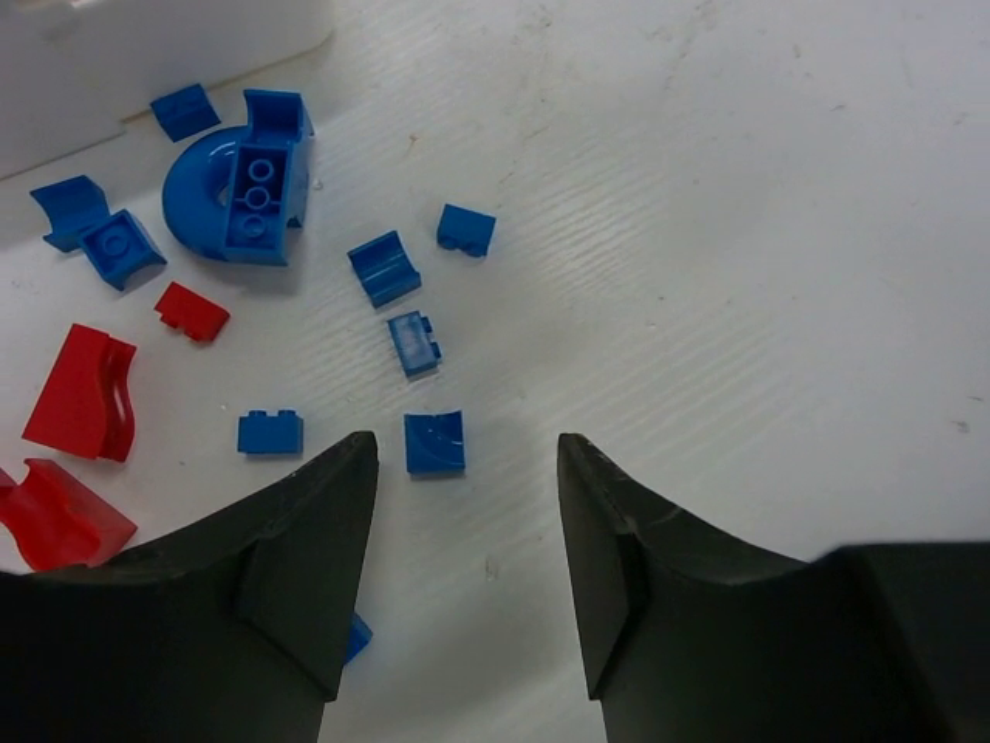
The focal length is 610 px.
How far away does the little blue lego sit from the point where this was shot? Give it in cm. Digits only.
16.7

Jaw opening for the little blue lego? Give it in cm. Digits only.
1.6

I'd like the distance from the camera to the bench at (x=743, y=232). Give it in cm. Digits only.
19.1

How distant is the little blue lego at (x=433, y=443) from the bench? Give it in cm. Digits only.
11.7

